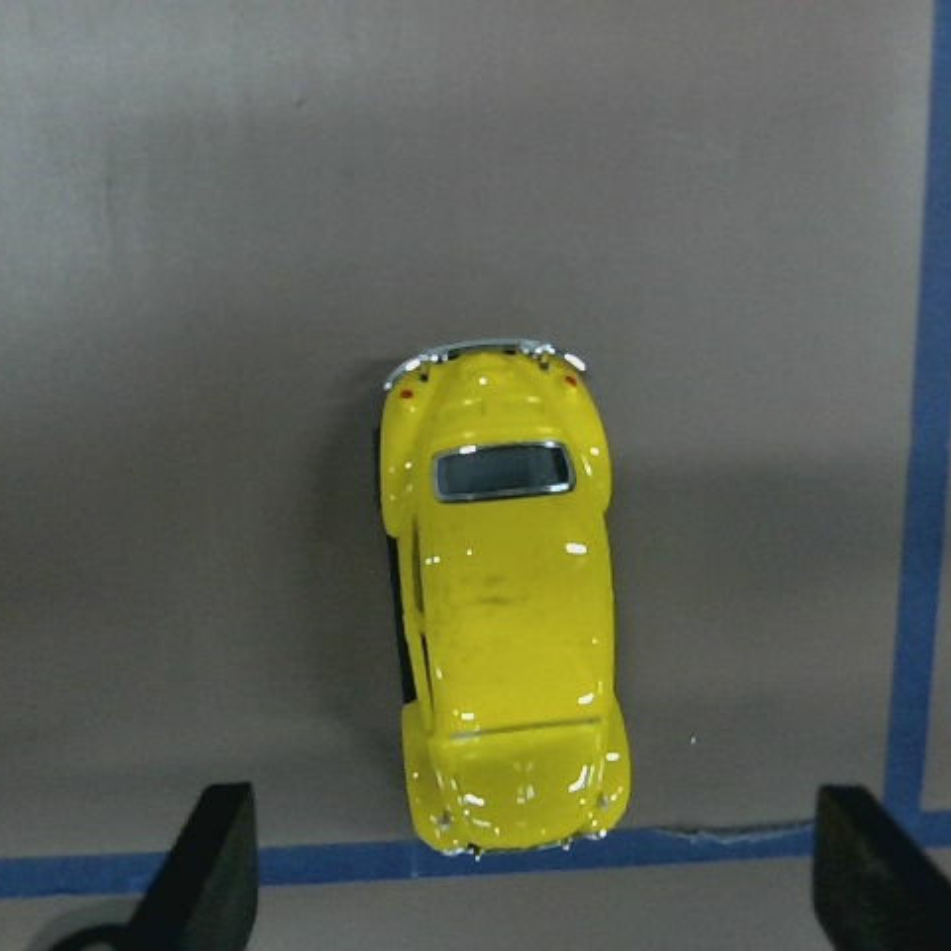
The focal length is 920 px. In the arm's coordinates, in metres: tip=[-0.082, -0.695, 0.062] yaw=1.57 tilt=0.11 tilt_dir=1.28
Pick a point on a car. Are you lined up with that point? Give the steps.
Car: at (496, 466)
Spot straight below the gripper: (508, 759)
Offset right in the image ~ -0.001 m
Offset up in the image ~ 0.057 m
Image right, in the arm's axes = (cos(yaw), sin(yaw)) = (cos(1.57), sin(1.57)) = (0.001, 1.000)
Image up, in the arm's axes = (-sin(yaw), cos(yaw)) = (-1.000, 0.001)
Move = offset right * image right + offset up * image up = -0.001 * (0.001, 1.000) + 0.057 * (-1.000, 0.001) = (-0.057, -0.001) m
Target = tip + move = (-0.082, -0.695) + (-0.057, -0.001) = (-0.139, -0.696) m
Distance to move = sqrt((-0.057)**2 + (-0.001)**2) = 0.057 m
Lined up (within 0.02 m)? 0.057 >= 0.02, so no
